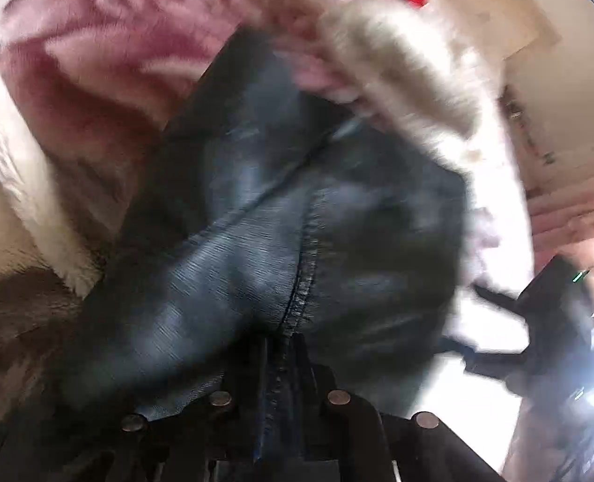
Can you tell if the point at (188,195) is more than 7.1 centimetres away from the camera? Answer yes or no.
yes

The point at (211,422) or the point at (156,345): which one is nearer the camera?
the point at (211,422)

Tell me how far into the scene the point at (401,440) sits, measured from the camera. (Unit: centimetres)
6.1 centimetres

